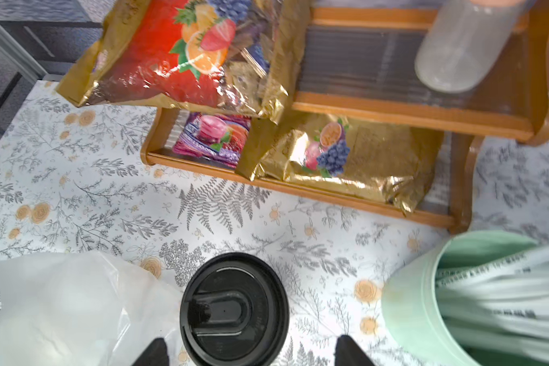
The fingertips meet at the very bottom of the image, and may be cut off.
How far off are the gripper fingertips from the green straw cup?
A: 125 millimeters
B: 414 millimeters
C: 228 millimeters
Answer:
C
